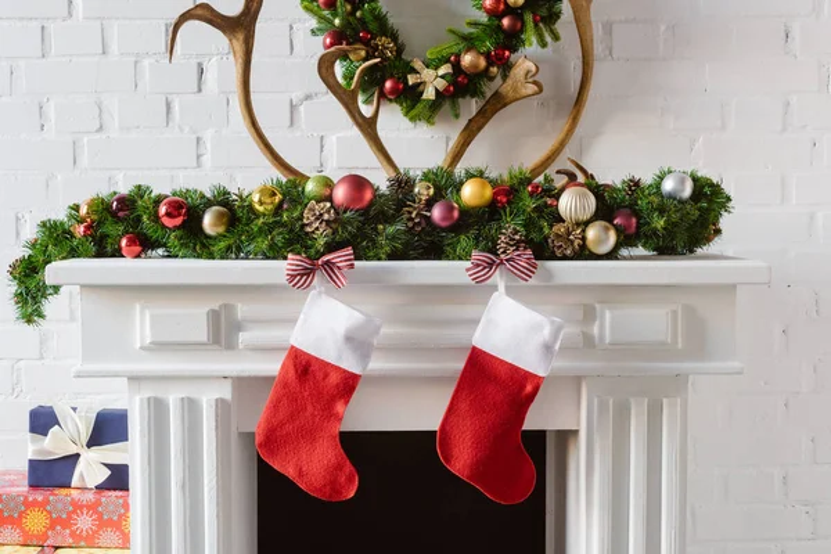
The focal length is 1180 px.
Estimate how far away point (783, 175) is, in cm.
270.8
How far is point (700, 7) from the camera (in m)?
2.677
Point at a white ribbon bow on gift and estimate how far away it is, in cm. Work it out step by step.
Location: (78, 445)
Edge pixels: (32, 434), (126, 463)
Span in the image = √((126 − 32)² + (463 − 434)²) = 98 px
Physical span ≈ 21.1 cm
Depth = focal length × physical span ÷ span in the image = 1180 × 21.1 ÷ 98 = 254.1 cm
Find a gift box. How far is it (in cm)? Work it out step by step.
Location: (78, 448)
Edge pixels: (29, 441), (128, 456)
Span in the image = √((128 − 29)² + (456 − 441)²) = 100 px
Physical span ≈ 21.4 cm
Depth = focal length × physical span ÷ span in the image = 1180 × 21.4 ÷ 100 = 252.5 cm
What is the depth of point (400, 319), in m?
2.179
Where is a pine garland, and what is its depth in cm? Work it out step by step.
Location: (369, 229)
Edge pixels: (25, 245), (729, 207)
Span in the image = √((729 − 25)² + (245 − 207)²) = 705 px
Physical span ≈ 131.7 cm
Depth = focal length × physical span ÷ span in the image = 1180 × 131.7 ÷ 705 = 220.4 cm
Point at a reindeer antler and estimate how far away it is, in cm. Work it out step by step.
Location: (355, 103)
Edge pixels: (330, 49), (394, 176)
Span in the image = √((394 − 330)² + (176 − 49)²) = 142 px
Physical span ≈ 29.7 cm
Depth = focal length × physical span ÷ span in the image = 1180 × 29.7 ÷ 142 = 246.8 cm
